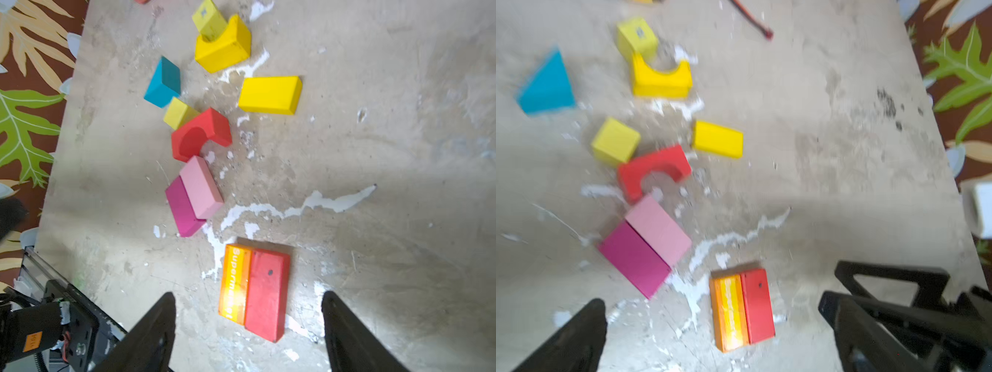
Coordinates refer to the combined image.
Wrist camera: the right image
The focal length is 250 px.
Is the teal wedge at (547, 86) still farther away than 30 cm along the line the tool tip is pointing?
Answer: no
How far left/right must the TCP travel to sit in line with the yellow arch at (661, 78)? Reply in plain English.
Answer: The off-center distance of the yellow arch at (661, 78) from the gripper centerline is 5.7 cm left.
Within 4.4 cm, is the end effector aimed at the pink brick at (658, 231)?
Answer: no
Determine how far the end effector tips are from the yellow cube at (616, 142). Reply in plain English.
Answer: Distance from the fingertips to the yellow cube at (616, 142): 17.1 cm.
